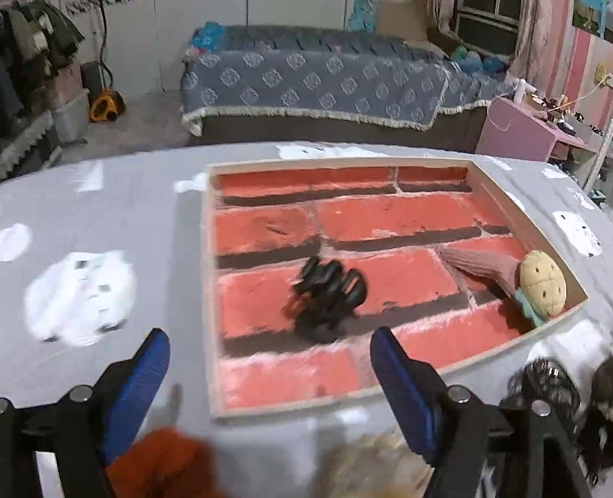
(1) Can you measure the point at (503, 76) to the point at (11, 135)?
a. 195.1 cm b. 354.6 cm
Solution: b
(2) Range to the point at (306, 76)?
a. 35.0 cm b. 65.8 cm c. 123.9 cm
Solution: c
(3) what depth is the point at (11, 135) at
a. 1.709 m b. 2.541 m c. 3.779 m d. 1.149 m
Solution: d
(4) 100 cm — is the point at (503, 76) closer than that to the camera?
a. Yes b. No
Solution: b
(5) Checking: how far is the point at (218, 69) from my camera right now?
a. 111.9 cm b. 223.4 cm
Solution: a
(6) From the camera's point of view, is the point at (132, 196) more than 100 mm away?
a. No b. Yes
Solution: b
